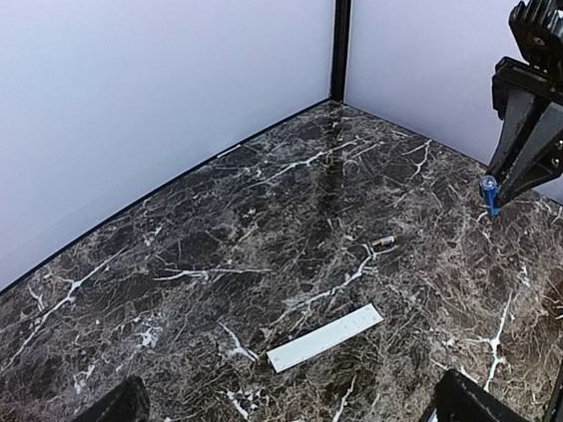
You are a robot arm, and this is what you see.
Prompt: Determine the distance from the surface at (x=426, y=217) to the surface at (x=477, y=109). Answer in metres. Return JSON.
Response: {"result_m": 0.357}

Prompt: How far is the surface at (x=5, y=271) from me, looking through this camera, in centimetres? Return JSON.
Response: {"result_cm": 44.6}

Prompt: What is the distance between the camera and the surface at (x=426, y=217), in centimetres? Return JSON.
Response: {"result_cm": 54.6}

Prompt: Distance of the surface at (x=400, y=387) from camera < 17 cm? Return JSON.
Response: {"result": false}

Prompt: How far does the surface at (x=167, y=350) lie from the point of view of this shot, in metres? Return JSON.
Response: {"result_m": 0.382}

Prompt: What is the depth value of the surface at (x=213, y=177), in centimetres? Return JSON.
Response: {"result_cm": 63.8}

